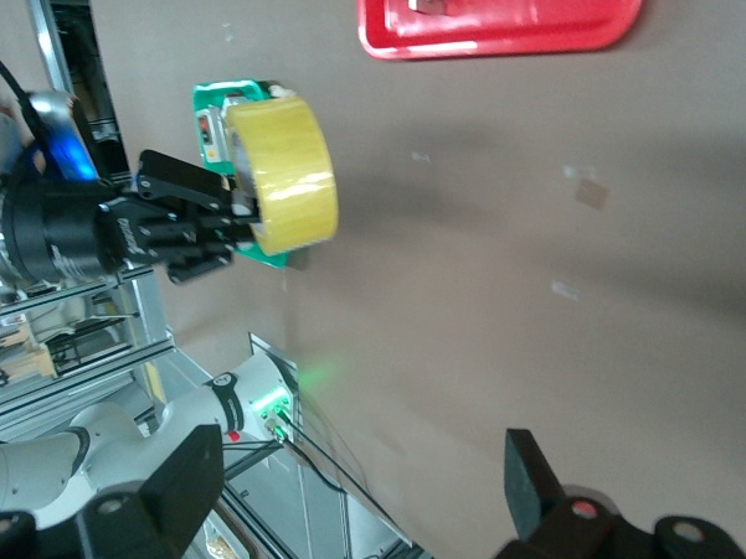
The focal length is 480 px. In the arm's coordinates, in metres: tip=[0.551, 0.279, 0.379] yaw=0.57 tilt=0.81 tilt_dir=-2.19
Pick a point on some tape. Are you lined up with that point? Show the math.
Tape: pixel (307, 206)
Going straight down, the gripper lands at: (687, 207)
Gap right in the picture: about -0.224 m
Gap up in the picture: about 0.010 m
Picture right, in the arm's axes = (cos(yaw), sin(yaw)) = (cos(0.57), sin(0.57)) = (0.842, 0.540)
Picture up, in the arm's axes = (-sin(yaw), cos(yaw)) = (-0.540, 0.842)
Move = gap right * picture right + gap up * picture up = -0.224 * (0.842, 0.540) + 0.010 * (-0.540, 0.842) = (-0.194, -0.113) m
Goal = tip + move = (0.551, 0.279) + (-0.194, -0.113) = (0.357, 0.166) m
Distance to move = sqrt((-0.194)^2 + (-0.113)^2) = 0.225 m
Lined up (within 0.02 m)? 0.225 >= 0.02, so no
